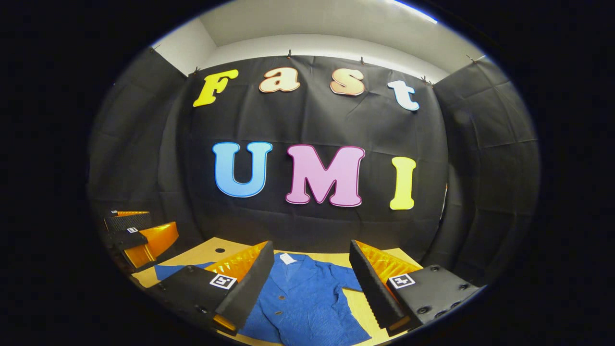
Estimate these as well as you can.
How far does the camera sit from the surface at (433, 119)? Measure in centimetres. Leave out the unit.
77.5

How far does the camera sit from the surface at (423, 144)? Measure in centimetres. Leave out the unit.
78.0

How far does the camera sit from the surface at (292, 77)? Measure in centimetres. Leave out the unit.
83.0

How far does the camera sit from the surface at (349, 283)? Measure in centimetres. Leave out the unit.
49.4

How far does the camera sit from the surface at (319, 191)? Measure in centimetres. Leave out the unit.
79.1

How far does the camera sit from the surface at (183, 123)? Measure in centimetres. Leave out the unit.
82.0

